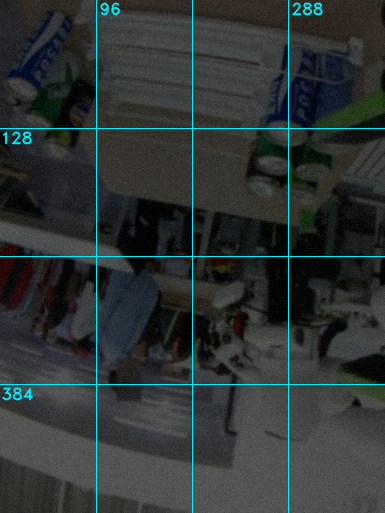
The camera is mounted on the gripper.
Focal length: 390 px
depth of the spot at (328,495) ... 11 feet
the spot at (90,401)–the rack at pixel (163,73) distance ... 15 feet
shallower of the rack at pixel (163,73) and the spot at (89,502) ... the rack at pixel (163,73)
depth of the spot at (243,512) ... 11 feet
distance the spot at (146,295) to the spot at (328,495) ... 9 feet
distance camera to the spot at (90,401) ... 14 feet
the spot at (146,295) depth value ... 8 feet
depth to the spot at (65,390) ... 15 feet
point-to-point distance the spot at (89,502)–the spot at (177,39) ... 13 feet
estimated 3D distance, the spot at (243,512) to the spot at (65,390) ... 8 feet
